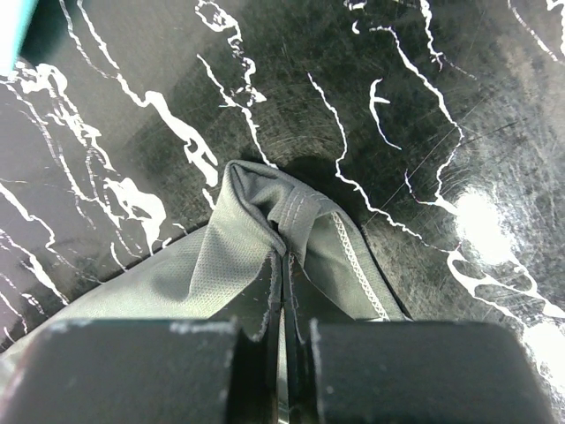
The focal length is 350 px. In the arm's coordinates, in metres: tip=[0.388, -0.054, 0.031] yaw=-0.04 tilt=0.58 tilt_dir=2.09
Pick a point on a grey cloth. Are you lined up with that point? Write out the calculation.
Grey cloth: at (195, 276)
Where the gripper would land: (296, 240)
Error right in the image ~ -0.049 m
Error up in the image ~ -0.021 m
Image right, in the arm's axes = (cos(yaw), sin(yaw)) = (cos(-0.04), sin(-0.04)) = (0.999, -0.040)
Image up, in the arm's axes = (-sin(yaw), cos(yaw)) = (0.040, 0.999)
Move = error right * image right + error up * image up = -0.049 * (0.999, -0.040) + (-0.021) * (0.040, 0.999) = (-0.050, -0.019) m
New position = tip + move = (0.388, -0.054) + (-0.050, -0.019) = (0.338, -0.073) m
Distance to move = sqrt((-0.050)**2 + (-0.019)**2) = 0.053 m
Lined up (within 0.02 m)? 0.053 >= 0.02, so no
